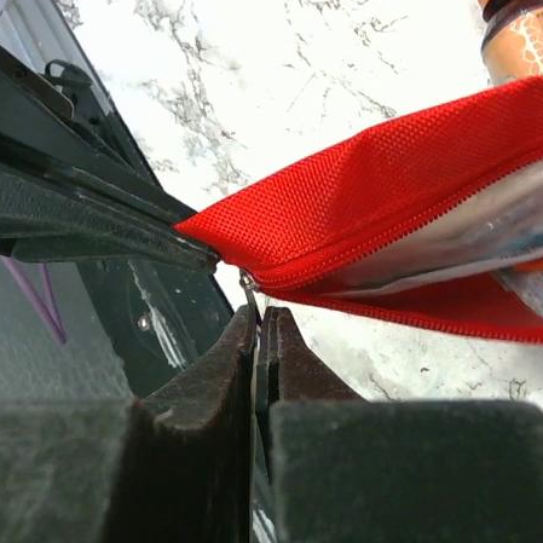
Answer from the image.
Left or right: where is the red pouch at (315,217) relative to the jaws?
Right.
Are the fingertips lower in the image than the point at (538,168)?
Yes.
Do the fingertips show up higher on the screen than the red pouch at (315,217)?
No.
